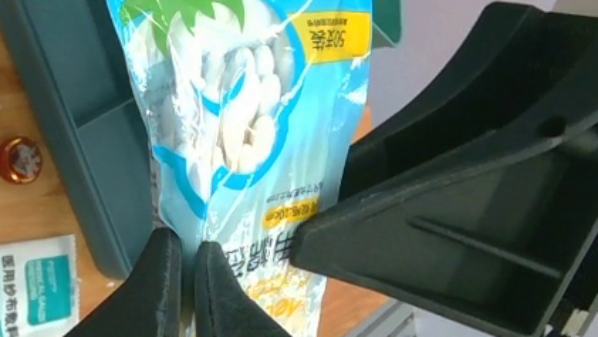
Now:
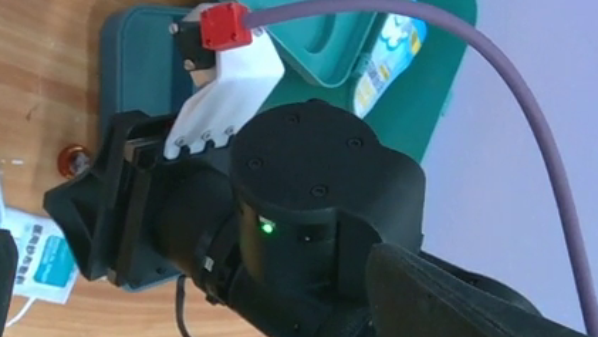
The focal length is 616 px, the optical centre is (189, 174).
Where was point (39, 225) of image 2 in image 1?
[7, 255]
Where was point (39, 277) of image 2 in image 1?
[34, 319]
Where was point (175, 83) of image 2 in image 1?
[99, 23]
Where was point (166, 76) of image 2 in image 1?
[86, 17]
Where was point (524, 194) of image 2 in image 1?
hidden
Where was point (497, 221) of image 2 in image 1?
hidden
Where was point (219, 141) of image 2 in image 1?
hidden
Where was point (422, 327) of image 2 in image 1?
on the gripper
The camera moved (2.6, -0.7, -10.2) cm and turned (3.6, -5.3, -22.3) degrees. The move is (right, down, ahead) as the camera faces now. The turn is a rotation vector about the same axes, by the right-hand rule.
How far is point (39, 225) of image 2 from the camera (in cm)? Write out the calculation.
Match in image 1: (7, 255)
Lens distortion: small
Without the rotation = (7, 255) rotated by (-3.6, 5.3, 22.3) degrees = (41, 228)
Disparity in y = 228 - 225 = 3 px, too small to triangulate
Estimated depth ~ 43.1 cm
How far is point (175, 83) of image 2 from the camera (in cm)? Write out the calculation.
Match in image 1: (99, 23)
Lens distortion: small
Without the rotation = (99, 23) rotated by (-3.6, 5.3, 22.3) degrees = (211, 52)
Disparity in x = 211 - 175 = 36 px
Pixels from centre = 211 - 189 = 22 px
Depth = (focal length * move right - pixels from centre * move ahead) / disparity = (616 * 2.6 - 22 * (-10.2)) / 36 = (1601.6 - (-224.4)) / 36 = 1826 / 36 = 50.7 cm
